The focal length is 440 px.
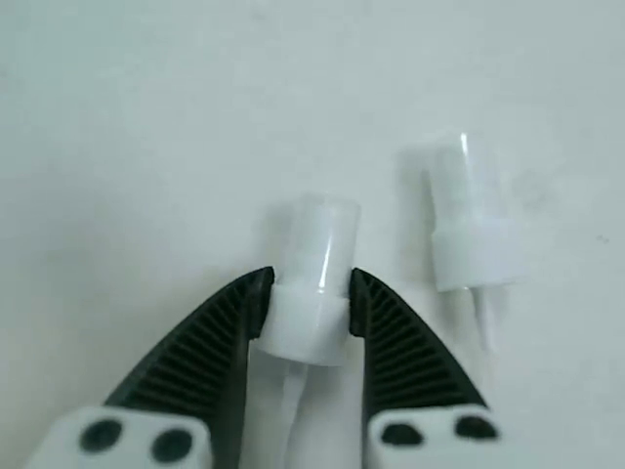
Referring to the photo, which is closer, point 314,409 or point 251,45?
point 314,409

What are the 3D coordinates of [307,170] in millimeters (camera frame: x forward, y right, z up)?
(149, -5, 22)

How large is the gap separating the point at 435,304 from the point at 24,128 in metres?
0.154

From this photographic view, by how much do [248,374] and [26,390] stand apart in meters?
0.072

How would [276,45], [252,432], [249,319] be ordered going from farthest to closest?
[276,45]
[252,432]
[249,319]

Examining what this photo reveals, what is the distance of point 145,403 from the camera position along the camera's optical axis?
0.086 meters

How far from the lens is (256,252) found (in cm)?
14.2

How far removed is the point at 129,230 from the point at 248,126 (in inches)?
2.11

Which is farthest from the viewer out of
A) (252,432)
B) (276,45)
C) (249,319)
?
(276,45)

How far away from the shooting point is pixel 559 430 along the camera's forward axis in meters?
0.127

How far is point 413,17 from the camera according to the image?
154 millimetres

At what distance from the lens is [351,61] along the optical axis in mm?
155

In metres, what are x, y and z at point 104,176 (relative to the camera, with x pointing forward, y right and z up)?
(0.154, -0.076, 0.020)

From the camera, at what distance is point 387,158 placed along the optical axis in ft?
0.482

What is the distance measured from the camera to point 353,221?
0.447 ft

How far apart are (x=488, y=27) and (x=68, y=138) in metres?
0.151

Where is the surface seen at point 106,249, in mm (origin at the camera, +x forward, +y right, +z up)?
(148, -72, -5)

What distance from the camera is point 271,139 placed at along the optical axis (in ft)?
0.498

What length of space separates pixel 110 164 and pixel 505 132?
0.438 ft

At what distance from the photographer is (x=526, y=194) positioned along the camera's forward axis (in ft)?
0.461

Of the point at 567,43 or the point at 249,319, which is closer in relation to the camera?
the point at 249,319

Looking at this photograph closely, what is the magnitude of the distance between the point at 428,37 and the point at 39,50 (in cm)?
14.1
